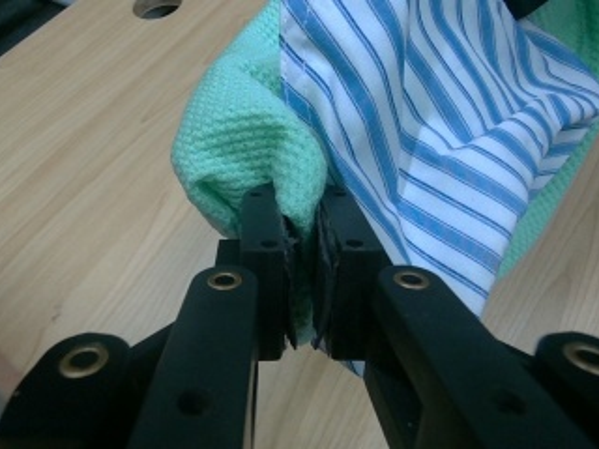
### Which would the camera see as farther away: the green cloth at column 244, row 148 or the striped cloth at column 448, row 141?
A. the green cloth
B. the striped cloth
B

